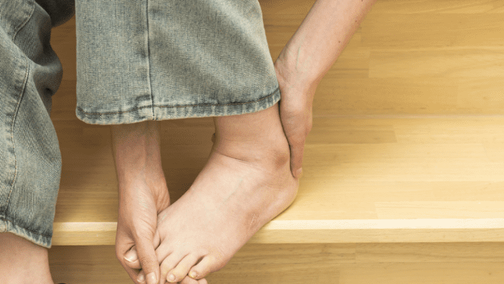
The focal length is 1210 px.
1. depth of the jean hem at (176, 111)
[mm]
Roughly 1197 mm from the viewpoint.
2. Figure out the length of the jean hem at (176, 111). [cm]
It's 20.1 cm long.
